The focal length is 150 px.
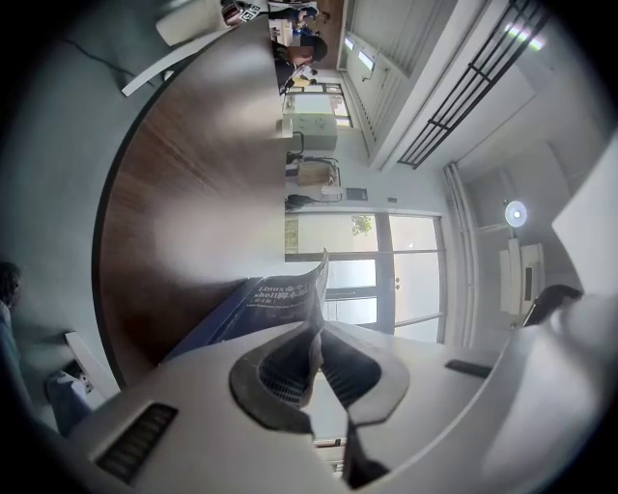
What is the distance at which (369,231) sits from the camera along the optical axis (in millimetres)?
3193

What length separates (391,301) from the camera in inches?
114.45

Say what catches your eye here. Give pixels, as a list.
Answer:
- blue cover (275,300)

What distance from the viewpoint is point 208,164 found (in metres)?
0.165

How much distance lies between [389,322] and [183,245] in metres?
3.727

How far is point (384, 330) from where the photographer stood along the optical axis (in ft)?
9.316

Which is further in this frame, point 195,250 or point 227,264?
point 227,264

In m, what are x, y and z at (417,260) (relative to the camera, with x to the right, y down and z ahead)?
(2.556, 0.299, 3.110)

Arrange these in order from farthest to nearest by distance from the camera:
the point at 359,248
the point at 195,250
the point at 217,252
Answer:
the point at 359,248 > the point at 217,252 > the point at 195,250

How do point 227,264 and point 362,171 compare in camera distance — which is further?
point 362,171

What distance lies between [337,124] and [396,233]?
3.650 meters

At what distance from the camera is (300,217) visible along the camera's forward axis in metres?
3.178

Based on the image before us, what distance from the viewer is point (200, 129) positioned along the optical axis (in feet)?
0.434

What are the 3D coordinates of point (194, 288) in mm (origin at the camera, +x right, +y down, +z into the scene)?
(-147, 50, 148)

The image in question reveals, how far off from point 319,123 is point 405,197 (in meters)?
2.629

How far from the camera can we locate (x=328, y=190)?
2651 millimetres

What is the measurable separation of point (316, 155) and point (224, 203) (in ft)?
11.626

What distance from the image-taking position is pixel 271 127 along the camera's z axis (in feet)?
1.596
